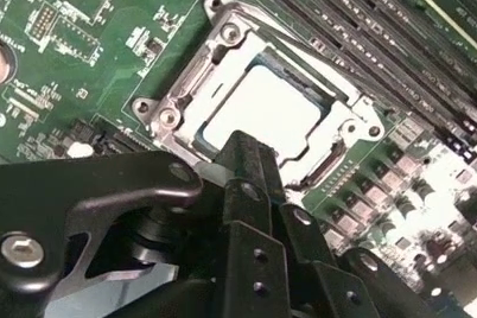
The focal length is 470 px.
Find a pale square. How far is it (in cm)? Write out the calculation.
Location: (271, 115)
Opposite edges: (229, 97), (300, 153)
Apparent span = sqrt((300 - 229)**2 + (153 - 97)**2) = 90 px
Actual span ~ 4.3 cm
Depth = focal length * actual span / apparent span = 470 * 4.3 / 90 = 22.5 cm
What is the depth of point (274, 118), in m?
0.215
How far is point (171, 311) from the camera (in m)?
0.078
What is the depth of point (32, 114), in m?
0.224
